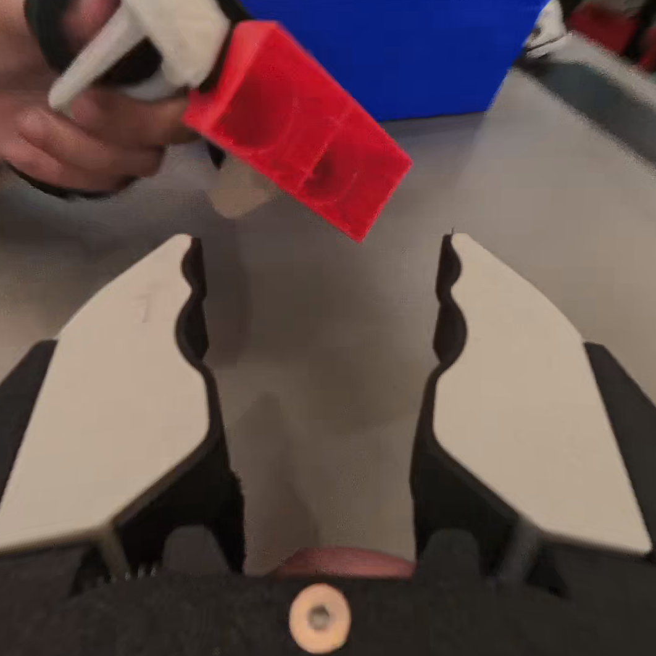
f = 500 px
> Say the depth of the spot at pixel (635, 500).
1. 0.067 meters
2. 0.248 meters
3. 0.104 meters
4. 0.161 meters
1. 0.067 meters
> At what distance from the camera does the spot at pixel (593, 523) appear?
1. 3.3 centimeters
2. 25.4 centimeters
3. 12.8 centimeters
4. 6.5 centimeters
4. 6.5 centimeters
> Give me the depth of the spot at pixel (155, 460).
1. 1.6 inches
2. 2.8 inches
2. 2.8 inches
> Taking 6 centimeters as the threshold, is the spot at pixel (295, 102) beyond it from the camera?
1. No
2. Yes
2. Yes
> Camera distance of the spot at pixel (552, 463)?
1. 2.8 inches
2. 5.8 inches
1. 2.8 inches
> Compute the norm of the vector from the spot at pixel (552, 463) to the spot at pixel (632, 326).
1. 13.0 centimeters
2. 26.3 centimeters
2. 26.3 centimeters
